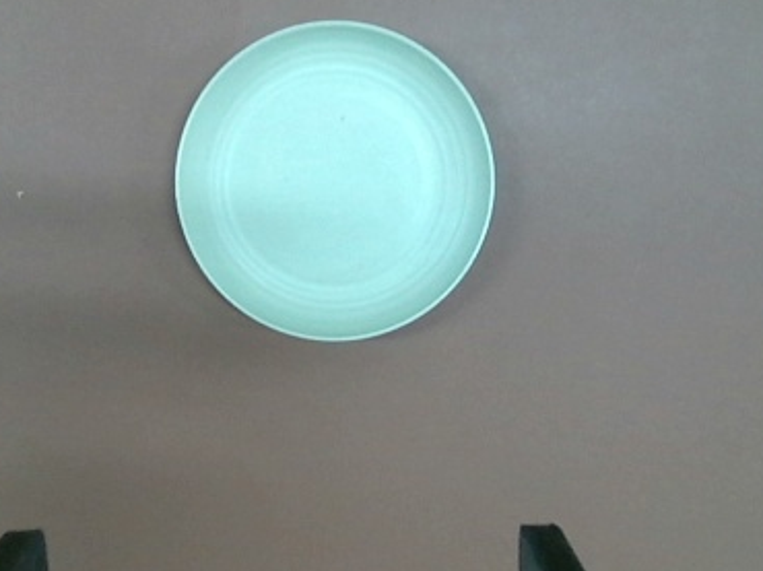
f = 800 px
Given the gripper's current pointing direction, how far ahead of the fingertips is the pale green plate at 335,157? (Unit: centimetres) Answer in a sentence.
Along the tool axis, the pale green plate at 335,157 sits beyond the tool tip by 42.7 cm.
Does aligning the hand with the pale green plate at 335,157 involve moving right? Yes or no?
yes
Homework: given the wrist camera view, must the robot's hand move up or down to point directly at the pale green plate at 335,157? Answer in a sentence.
In this camera frame, the fingers aim at the pale green plate at 335,157 once they move up.
